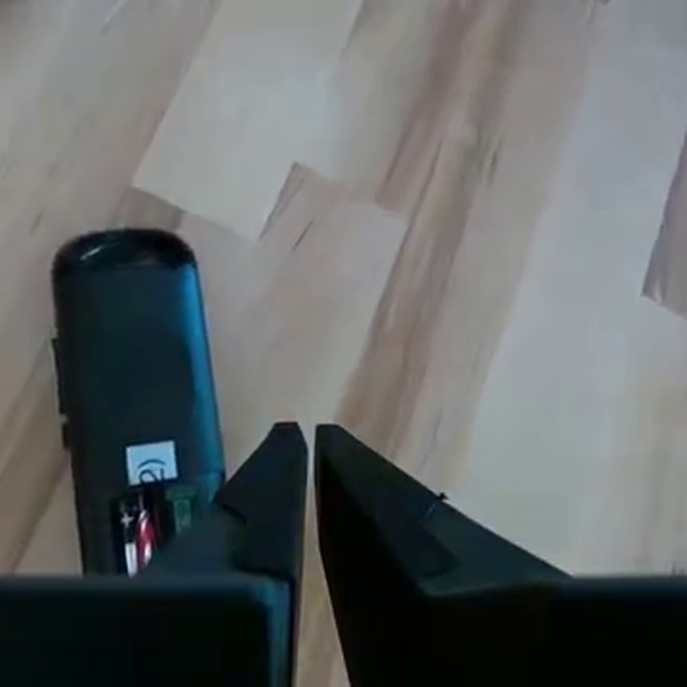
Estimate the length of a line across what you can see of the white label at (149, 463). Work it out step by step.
Real span ≈ 1.3 cm
Edge pixels: (126, 466), (175, 460)
Apparent span = sqrt((175 - 126)^2 + (466 - 460)^2) = 49 px
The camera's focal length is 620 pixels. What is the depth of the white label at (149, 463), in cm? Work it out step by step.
Distance = focal length * real span / apparent span = 620 * 1.3 / 49 = 16.4 cm
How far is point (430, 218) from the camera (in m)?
0.213
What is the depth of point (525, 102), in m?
0.231
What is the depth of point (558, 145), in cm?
23.1
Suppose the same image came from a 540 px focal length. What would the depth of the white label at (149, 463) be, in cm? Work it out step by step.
Distance = focal length * real span / apparent span = 540 * 1.3 / 49 = 14.3 cm
